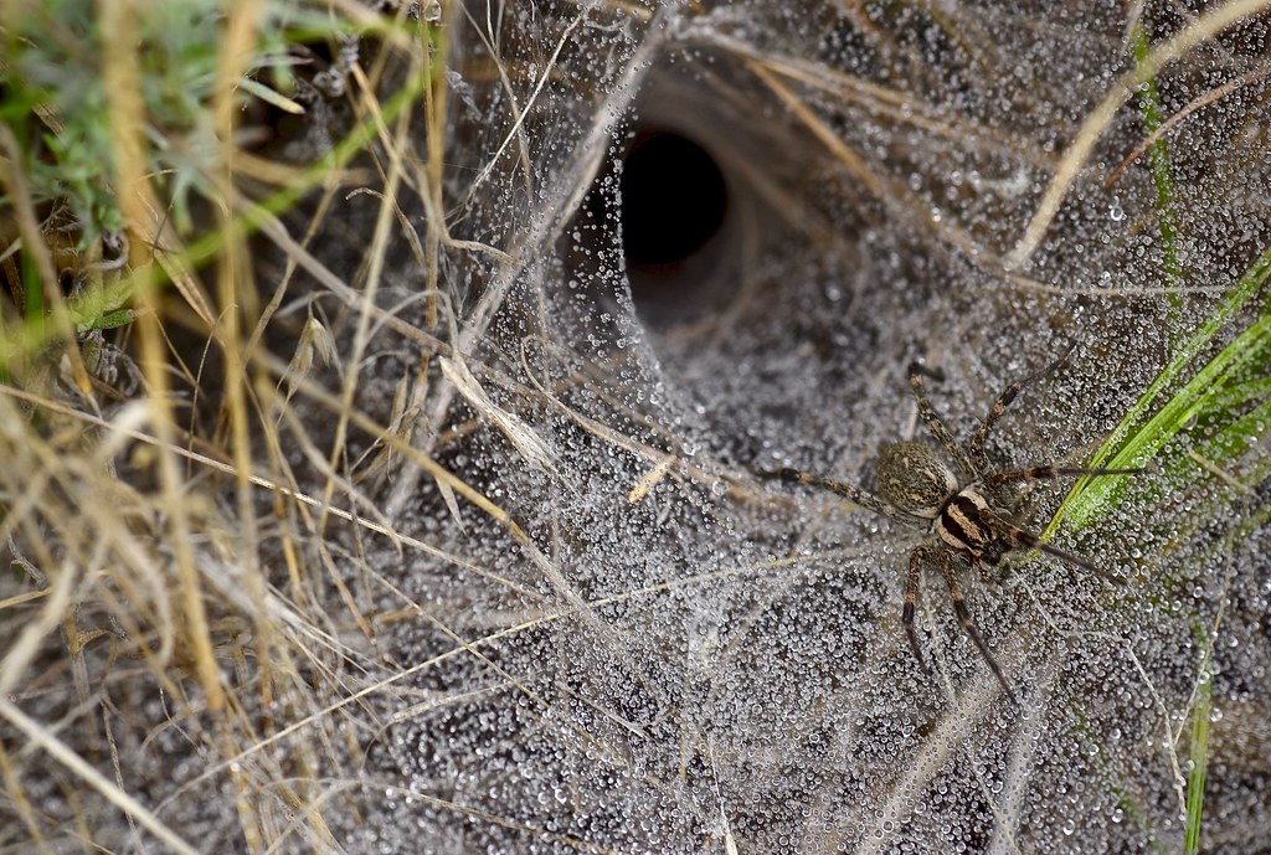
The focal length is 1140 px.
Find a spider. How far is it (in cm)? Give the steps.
Position in the image: (955, 503)
Opposite edges: (919, 364), (1010, 699)
Span in pixels = √((1010 - 919)² + (699 - 364)²) = 347 px
True span ≈ 4.1 cm
Depth = focal length × true span / span in pixels = 1140 × 4.1 / 347 = 13.5 cm
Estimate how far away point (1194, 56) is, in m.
0.13
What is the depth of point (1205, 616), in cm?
12.2
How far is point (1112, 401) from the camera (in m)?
0.13
